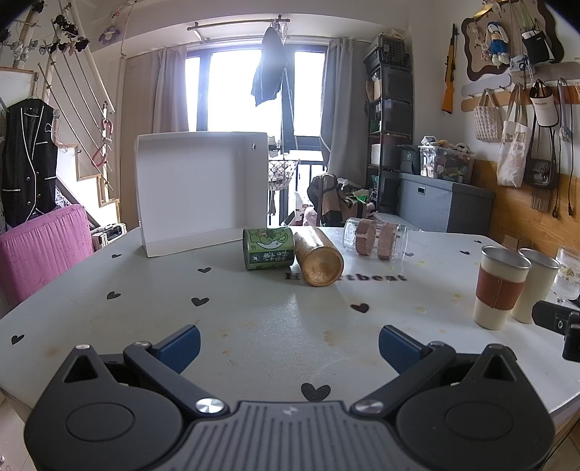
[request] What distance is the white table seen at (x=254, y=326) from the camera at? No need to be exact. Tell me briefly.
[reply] Depth: 33 centimetres.
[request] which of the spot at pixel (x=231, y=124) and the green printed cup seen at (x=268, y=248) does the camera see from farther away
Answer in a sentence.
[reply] I'd go with the spot at pixel (x=231, y=124).
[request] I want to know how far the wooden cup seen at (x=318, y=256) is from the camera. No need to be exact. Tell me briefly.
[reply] 42 centimetres, roughly.
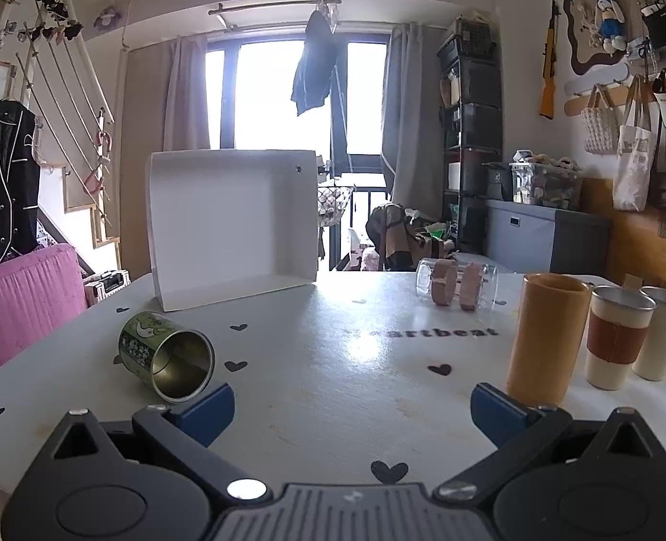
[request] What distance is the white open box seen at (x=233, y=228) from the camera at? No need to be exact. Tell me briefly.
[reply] Depth: 71 centimetres.
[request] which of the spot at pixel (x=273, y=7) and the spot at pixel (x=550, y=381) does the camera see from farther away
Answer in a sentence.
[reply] I'd go with the spot at pixel (x=273, y=7).
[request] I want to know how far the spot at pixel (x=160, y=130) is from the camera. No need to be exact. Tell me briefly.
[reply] 247 centimetres, roughly.
